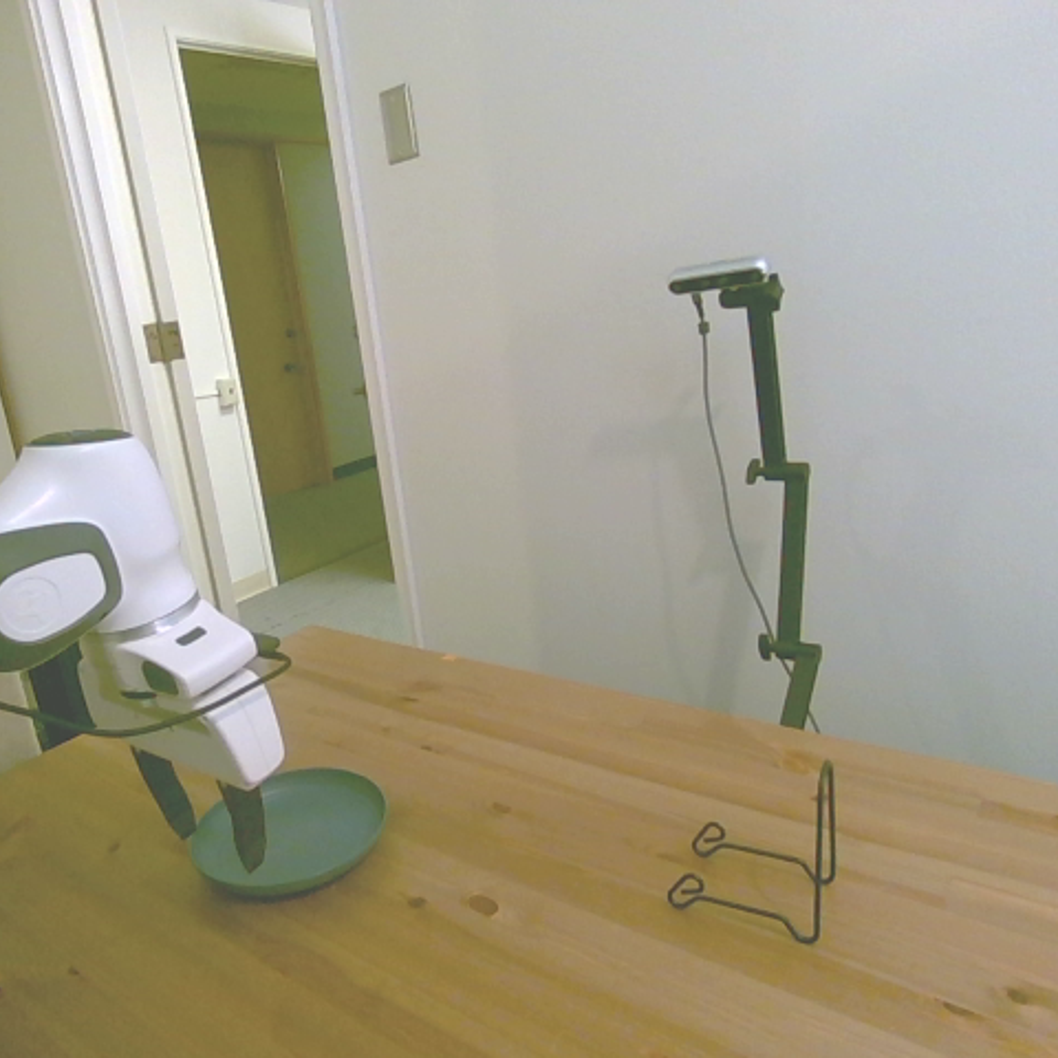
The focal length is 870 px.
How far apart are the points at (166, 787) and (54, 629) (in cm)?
23.6
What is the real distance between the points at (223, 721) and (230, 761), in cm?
3.6
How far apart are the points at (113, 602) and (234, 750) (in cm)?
12.8
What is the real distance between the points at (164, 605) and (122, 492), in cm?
8.4
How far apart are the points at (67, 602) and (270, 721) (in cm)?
16.0
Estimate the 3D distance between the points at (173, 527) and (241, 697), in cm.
12.7
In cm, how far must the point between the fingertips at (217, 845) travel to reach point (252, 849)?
5.2
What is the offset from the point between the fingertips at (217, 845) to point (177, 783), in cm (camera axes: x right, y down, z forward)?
-3.6, -4.6, 1.3
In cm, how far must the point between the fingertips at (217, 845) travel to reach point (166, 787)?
6.2
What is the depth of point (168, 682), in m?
0.577
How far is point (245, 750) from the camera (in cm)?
58.8
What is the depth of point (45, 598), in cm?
51.7
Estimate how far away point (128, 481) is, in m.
0.570
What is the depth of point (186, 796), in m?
0.720
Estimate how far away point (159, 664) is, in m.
0.577
